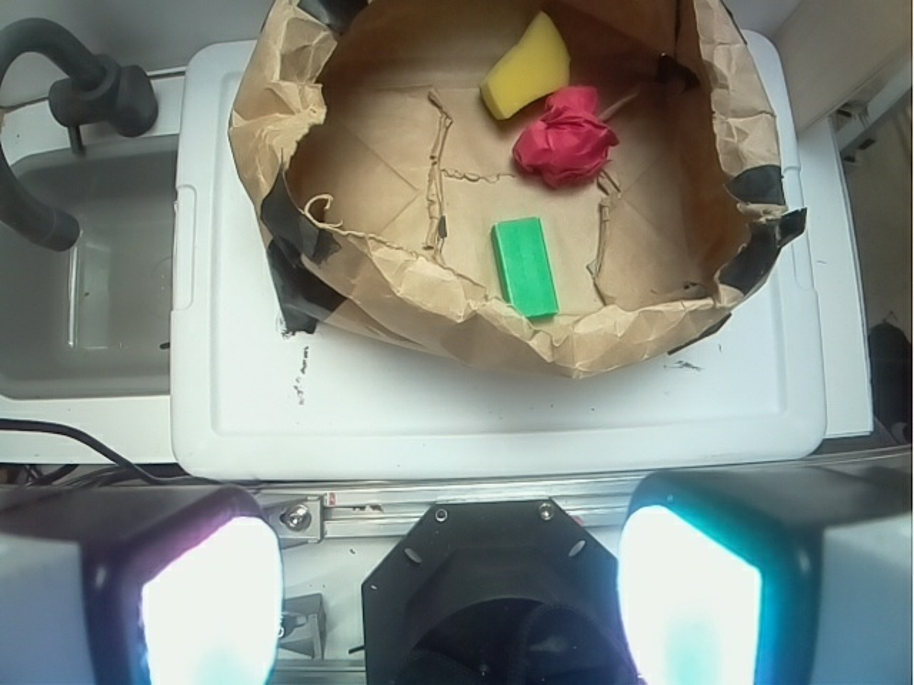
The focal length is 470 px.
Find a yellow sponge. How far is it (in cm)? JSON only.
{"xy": [531, 72], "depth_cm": 28.0}
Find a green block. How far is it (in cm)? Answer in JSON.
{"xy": [521, 257], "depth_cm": 28.5}
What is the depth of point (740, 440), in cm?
28.8
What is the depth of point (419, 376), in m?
0.295
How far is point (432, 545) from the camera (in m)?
0.258
